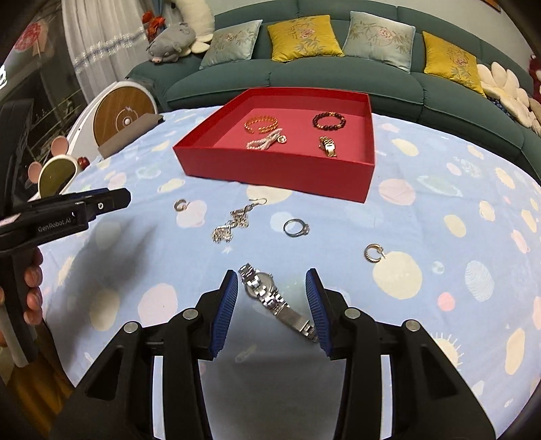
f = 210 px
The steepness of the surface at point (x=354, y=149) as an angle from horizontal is 0°.
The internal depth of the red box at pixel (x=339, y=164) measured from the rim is 48 millimeters.
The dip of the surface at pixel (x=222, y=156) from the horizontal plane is 89°.
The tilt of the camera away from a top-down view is 40°.
